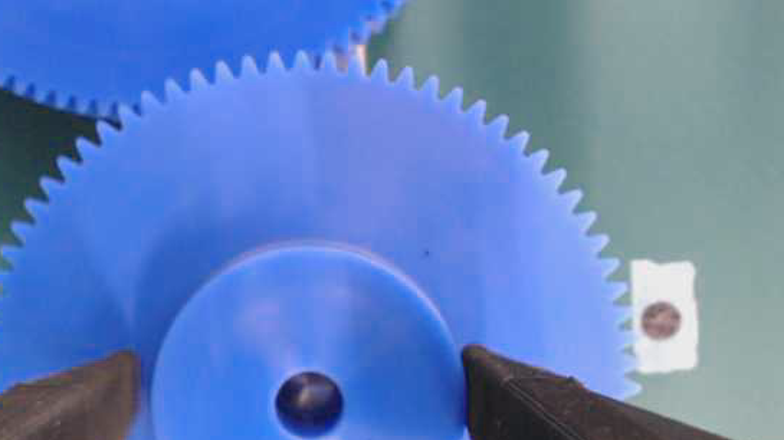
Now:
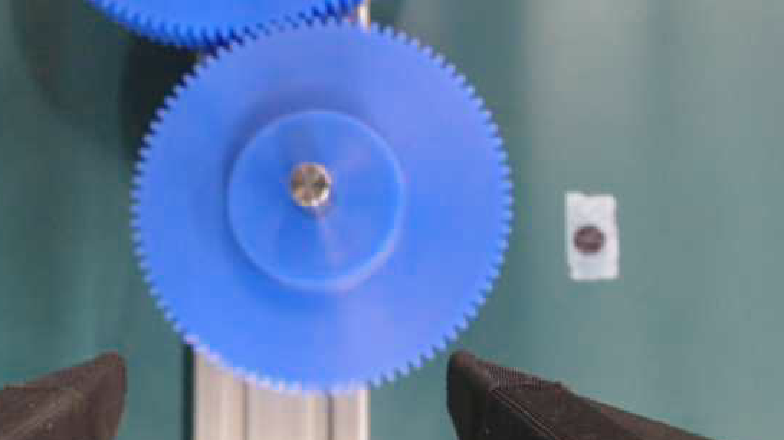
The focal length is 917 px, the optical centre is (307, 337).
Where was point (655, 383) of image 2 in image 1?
out of view
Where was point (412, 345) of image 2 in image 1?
out of view
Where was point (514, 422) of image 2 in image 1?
on the gripper
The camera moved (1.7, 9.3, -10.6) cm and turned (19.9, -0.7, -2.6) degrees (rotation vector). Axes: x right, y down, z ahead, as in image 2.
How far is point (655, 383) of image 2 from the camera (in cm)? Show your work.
Same point in image 1: out of view, so can't triangulate
Depth by eye ≈ 33.4 cm
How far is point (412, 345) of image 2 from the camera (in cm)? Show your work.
Same point in image 1: out of view, so can't triangulate
Depth by eye ≈ 29.5 cm
